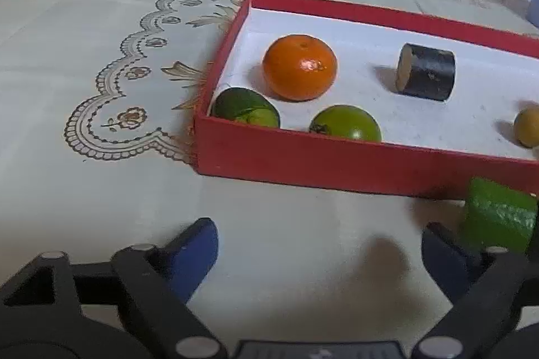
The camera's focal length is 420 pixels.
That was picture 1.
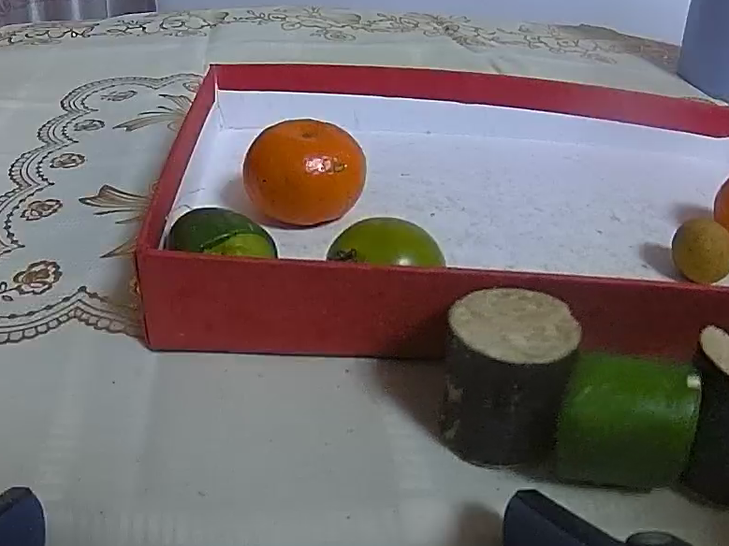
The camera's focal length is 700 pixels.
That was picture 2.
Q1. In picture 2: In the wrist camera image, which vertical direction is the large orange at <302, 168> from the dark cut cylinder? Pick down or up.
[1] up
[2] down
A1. 1

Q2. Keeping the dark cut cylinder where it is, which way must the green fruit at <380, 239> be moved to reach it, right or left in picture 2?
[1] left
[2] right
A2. 2

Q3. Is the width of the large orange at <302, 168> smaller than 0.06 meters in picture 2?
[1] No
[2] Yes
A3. 2

